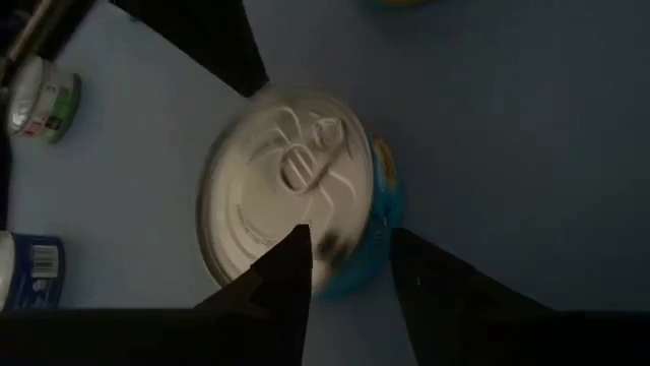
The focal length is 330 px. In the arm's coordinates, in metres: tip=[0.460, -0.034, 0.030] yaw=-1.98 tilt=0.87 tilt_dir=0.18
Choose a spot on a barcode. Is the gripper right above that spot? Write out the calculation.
Barcode: at (44, 253)
Spot straight below the gripper: (357, 243)
Error right in the picture ≈ -0.290 m
Error up in the picture ≈ 0.019 m (measured in the arm's xy plane; from this camera angle, the point appears below the landing spot)
Picture right, in the arm's axes = (cos(yaw), sin(yaw)) = (cos(-1.98), sin(-1.98)) = (-0.398, -0.917)
Picture up, in the arm's axes = (-sin(yaw), cos(yaw)) = (0.917, -0.398)
Move = error right × picture right + error up × picture up = -0.290 × (-0.398, -0.917) + 0.019 × (0.917, -0.398) = (0.133, 0.258) m
Target = tip + move = (0.460, -0.034) + (0.133, 0.258) = (0.593, 0.224) m
Distance to move = √(0.133² + 0.258²) = 0.290 m
Lined up (within 0.02 m)? 0.290 ≥ 0.02, so no
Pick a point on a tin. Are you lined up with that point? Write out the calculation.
Tin: at (299, 169)
Spot straight below the gripper: (357, 243)
Error right in the picture ≈ -0.019 m
Error up in the picture ≈ 0.029 m
Picture right, in the arm's axes = (cos(yaw), sin(yaw)) = (cos(-1.98), sin(-1.98)) = (-0.398, -0.917)
Picture up, in the arm's axes = (-sin(yaw), cos(yaw)) = (0.917, -0.398)
Move = error right × picture right + error up × picture up = -0.019 × (-0.398, -0.917) + 0.029 × (0.917, -0.398) = (0.034, 0.006) m
Target = tip + move = (0.460, -0.034) + (0.034, 0.006) = (0.494, -0.028) m
Distance to move = √(0.034² + 0.006²) = 0.035 m
Lined up (within 0.02 m)? 0.035 ≥ 0.02, so no
